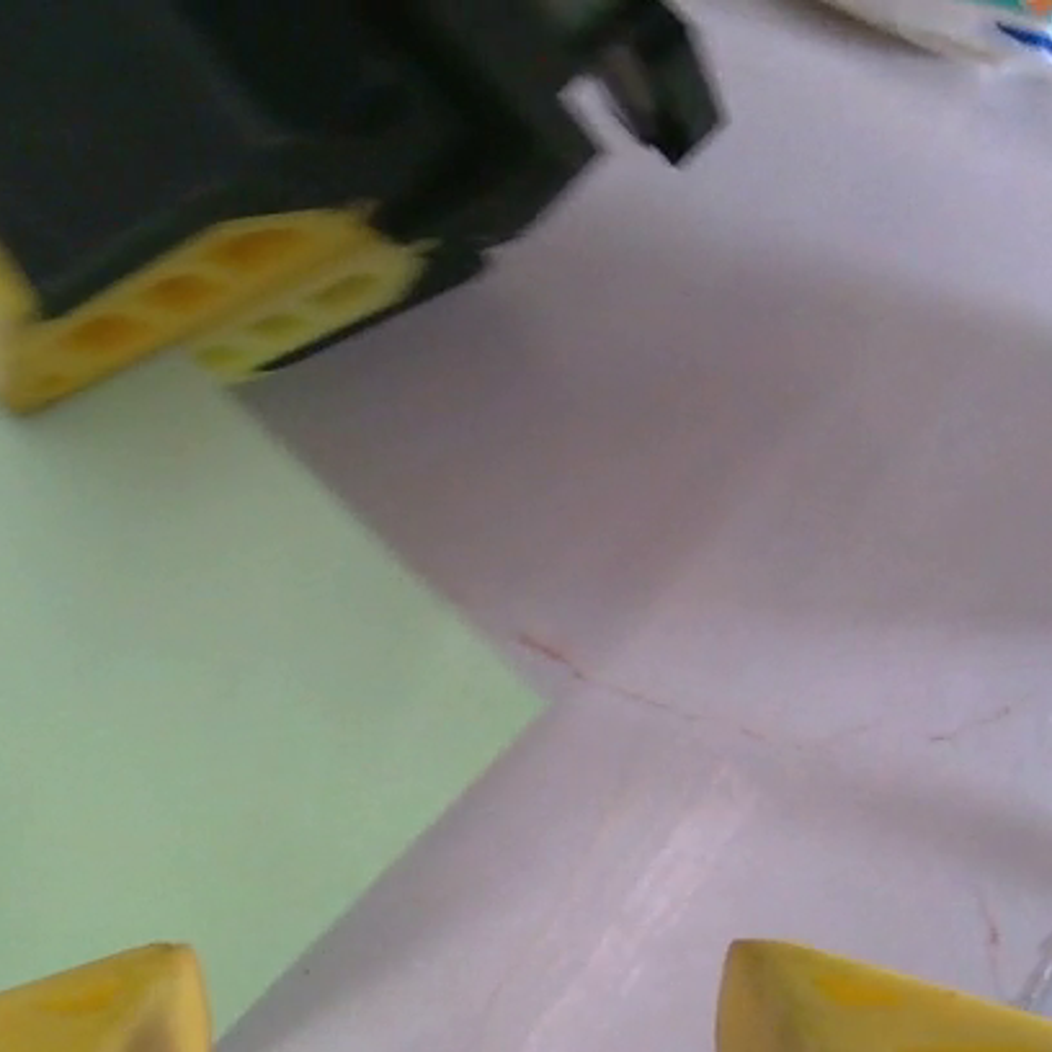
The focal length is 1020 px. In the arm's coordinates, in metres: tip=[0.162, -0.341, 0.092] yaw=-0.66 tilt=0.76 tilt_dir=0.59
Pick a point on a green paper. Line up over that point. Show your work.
Green paper: at (63, 689)
Going straight down, the gripper lands at: (327, 949)
Gap right in the picture ~ -0.044 m
Gap up in the picture ~ 0.040 m
Picture right, in the arm's axes = (cos(yaw), sin(yaw)) = (cos(-0.66), sin(-0.66)) = (0.790, -0.613)
Picture up, in the arm's axes = (-sin(yaw), cos(yaw)) = (0.613, 0.790)
Move = gap right * picture right + gap up * picture up = -0.044 * (0.790, -0.613) + 0.040 * (0.613, 0.790) = (-0.010, 0.059) m
Goal = tip + move = (0.162, -0.341) + (-0.010, 0.059) = (0.152, -0.282) m
Distance to move = sqrt((-0.010)**2 + 0.059**2) = 0.060 m
Lined up already (within 0.02 m)? 0.060 >= 0.02, so no
